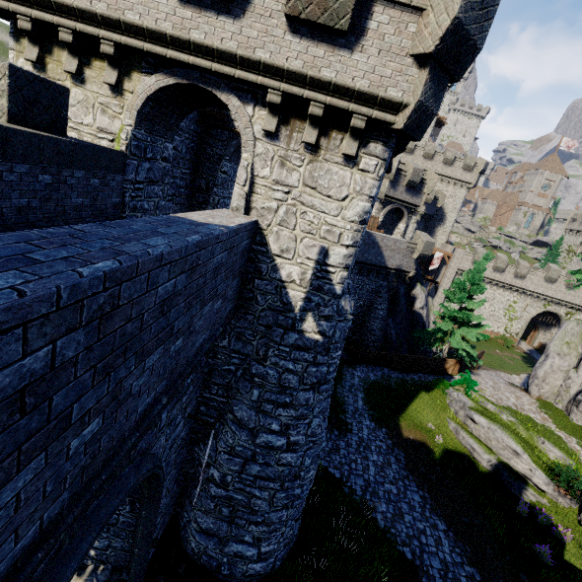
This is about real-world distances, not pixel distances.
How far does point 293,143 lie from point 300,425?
7842 mm

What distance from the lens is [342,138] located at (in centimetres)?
749

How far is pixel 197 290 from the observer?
16.6ft

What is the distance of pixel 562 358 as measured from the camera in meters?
24.4

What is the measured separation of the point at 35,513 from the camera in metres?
2.67

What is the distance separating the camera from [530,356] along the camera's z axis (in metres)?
43.3

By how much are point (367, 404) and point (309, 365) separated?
46.2 ft

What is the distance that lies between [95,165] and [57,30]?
3584 millimetres

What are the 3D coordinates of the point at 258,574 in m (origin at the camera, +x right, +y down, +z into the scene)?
(-1.03, 9.17, 10.45)

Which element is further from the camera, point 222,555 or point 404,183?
point 404,183

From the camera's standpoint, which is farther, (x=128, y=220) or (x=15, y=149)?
(x=15, y=149)

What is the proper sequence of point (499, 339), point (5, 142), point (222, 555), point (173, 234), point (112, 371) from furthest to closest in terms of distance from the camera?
point (499, 339) → point (222, 555) → point (5, 142) → point (173, 234) → point (112, 371)

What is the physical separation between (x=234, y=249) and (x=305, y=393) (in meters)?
4.95

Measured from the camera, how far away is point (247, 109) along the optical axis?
7538 mm

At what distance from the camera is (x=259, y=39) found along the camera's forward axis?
669 cm

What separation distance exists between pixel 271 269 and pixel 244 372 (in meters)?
3.32

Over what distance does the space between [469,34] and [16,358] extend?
8.75 m

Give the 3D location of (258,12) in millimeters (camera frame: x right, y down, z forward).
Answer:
(-672, -5887, 6547)

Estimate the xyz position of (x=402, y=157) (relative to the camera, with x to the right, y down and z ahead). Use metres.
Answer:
(16.58, -19.78, 45.90)

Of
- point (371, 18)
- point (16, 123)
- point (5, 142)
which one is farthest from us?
point (371, 18)

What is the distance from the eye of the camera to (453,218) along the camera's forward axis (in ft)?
157

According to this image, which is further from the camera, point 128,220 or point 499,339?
point 499,339

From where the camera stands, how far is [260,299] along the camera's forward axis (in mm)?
8893
